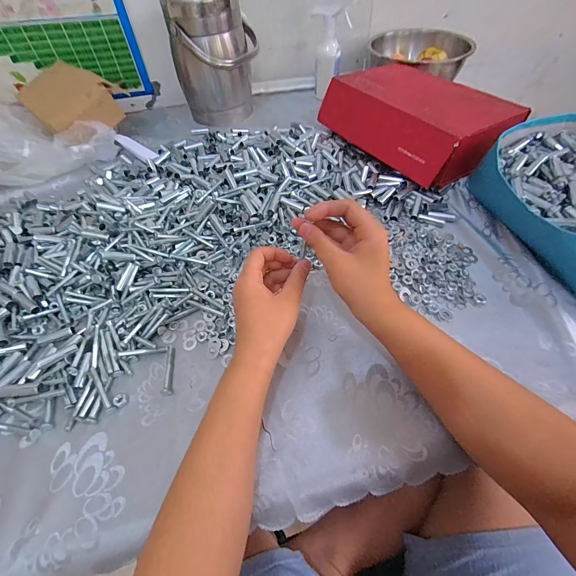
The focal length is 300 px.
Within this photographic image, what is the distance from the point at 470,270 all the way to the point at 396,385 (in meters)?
0.197

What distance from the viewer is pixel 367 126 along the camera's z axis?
541 millimetres

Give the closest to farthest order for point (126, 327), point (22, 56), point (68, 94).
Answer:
point (126, 327) < point (68, 94) < point (22, 56)

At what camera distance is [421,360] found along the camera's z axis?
27.1 cm

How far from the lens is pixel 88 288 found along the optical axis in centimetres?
41.5

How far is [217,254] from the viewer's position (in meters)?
0.441

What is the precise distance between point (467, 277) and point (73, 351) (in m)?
0.489

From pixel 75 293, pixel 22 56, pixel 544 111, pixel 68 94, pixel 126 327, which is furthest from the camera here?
pixel 544 111

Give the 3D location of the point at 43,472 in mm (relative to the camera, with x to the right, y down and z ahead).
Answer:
(-231, 174, 285)

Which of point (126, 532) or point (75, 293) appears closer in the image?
point (126, 532)

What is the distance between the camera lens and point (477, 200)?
484 mm

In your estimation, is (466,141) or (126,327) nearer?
(126,327)

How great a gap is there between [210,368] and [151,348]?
72 mm

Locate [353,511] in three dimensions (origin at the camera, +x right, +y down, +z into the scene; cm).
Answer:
(9.8, 33.4, 45.1)

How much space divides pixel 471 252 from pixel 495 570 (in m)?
0.380

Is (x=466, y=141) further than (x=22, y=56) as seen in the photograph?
No

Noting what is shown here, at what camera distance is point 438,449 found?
0.916 ft

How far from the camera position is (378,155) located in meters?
0.541

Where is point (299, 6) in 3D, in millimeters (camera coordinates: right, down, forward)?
(28, -688, 740)

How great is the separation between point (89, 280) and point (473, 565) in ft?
1.891

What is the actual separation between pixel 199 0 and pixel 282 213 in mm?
458

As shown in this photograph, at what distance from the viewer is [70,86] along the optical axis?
58.5 centimetres

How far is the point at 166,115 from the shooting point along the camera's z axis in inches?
29.36
